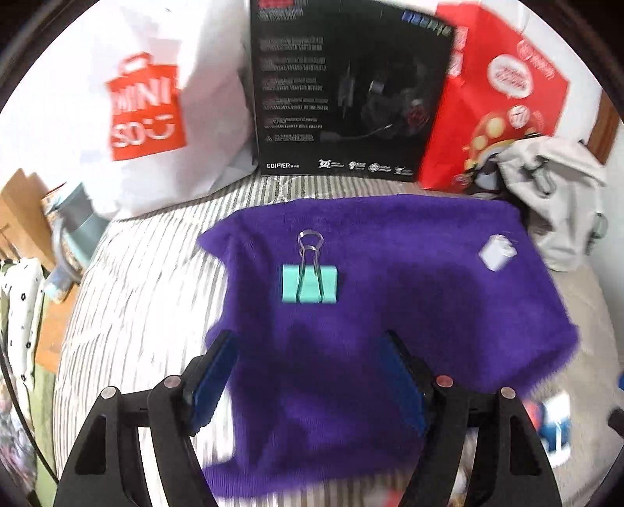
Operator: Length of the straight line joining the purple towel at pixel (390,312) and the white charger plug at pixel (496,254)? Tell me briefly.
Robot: I'd say 5.7 inches.
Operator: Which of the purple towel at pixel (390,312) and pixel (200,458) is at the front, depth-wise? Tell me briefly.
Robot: Pixel (200,458).
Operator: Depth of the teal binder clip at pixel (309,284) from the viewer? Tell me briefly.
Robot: Its depth is about 7.1 inches.
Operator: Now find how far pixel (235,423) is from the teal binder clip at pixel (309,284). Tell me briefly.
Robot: About 4.4 inches, straight-line.
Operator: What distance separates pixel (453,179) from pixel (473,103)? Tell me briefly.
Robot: Best guess: 4.4 inches.
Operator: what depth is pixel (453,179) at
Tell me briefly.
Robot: Roughly 10.2 inches from the viewpoint.
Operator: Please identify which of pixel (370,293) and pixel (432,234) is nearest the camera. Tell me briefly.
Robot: Pixel (370,293).
